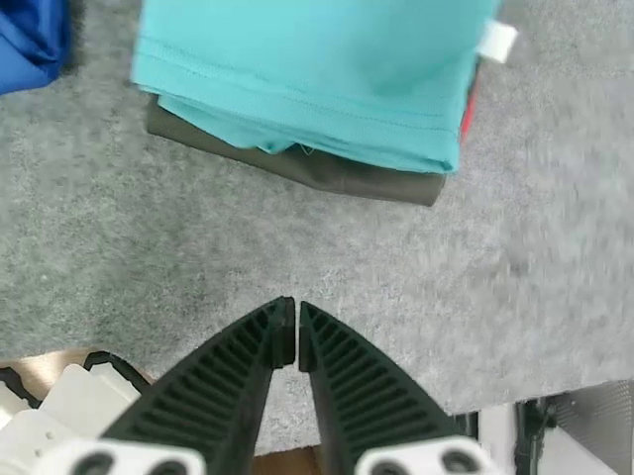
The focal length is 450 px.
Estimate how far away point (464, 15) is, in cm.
18.5
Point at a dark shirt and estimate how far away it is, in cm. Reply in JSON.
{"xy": [298, 168], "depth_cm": 22.7}
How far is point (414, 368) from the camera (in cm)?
30.0
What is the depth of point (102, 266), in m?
0.243
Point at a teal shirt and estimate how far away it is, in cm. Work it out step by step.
Location: (308, 59)
Endpoints: (141, 86), (468, 86)
Size in pixels = 468 - 141 = 327 px
True size ≈ 14.1 cm
Distance from the camera = focal length · true size / size in pixels = 450 · 14.1 / 327 = 19.4 cm
